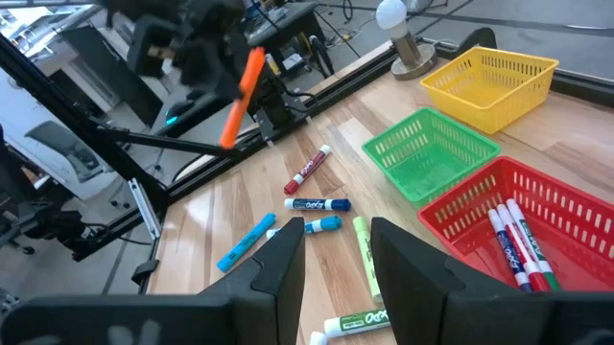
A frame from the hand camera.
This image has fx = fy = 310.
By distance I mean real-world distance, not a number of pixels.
distance point x=354, y=327 and point x=238, y=245

about 24.8 cm

What depth does the camera see point x=238, y=245 at?

about 49.8 cm

Let me know the depth of point x=447, y=103.

about 47.3 cm

